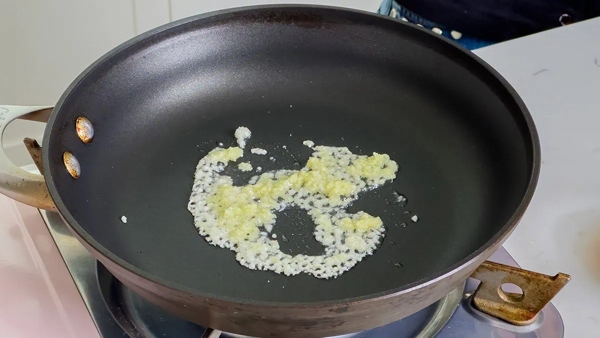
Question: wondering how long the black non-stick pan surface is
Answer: 280 millimetres

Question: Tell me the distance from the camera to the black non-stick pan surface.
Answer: 520 millimetres

